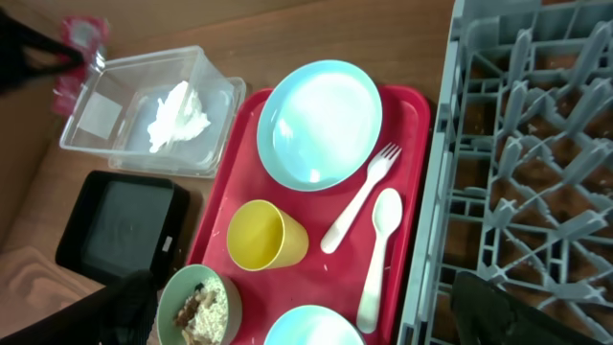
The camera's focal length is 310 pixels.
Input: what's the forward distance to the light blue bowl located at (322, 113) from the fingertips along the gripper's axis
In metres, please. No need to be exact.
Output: 0.37
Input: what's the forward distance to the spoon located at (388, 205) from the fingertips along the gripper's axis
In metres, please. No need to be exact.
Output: 0.24
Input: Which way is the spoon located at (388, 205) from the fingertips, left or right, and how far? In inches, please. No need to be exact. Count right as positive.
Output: +4
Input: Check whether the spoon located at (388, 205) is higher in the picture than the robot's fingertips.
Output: Yes
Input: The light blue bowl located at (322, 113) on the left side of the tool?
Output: No
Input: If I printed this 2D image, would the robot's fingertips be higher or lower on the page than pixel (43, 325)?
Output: Higher
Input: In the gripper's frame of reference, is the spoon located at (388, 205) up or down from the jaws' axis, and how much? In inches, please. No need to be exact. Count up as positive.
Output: -4
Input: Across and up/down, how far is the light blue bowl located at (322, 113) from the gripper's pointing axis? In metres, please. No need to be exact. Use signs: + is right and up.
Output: [+0.02, -0.04]
